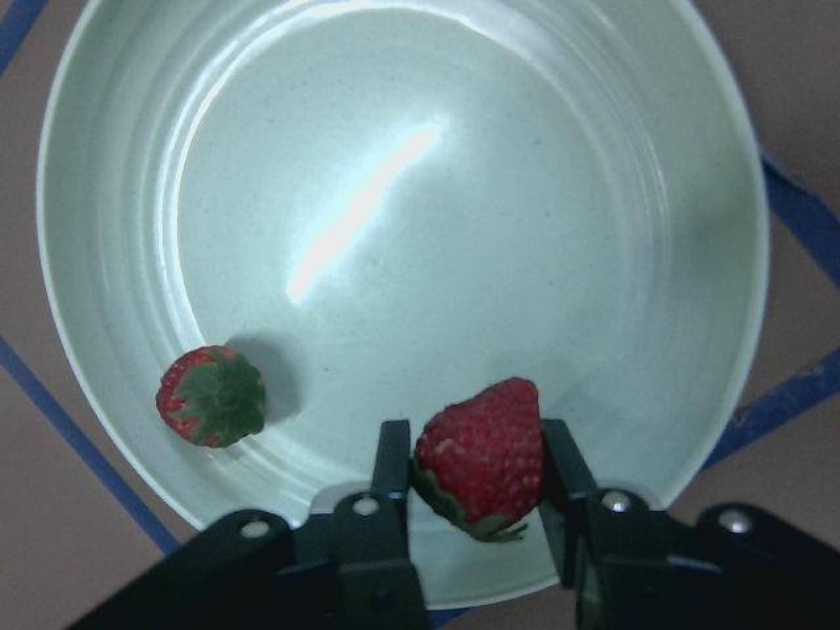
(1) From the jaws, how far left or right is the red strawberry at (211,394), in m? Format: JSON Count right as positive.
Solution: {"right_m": -0.075}
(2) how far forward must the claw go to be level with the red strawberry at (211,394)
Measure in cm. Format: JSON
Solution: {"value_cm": 1.8}
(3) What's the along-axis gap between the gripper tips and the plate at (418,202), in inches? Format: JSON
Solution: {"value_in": 1.0}
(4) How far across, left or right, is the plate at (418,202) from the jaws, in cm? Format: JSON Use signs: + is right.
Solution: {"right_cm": -1.6}
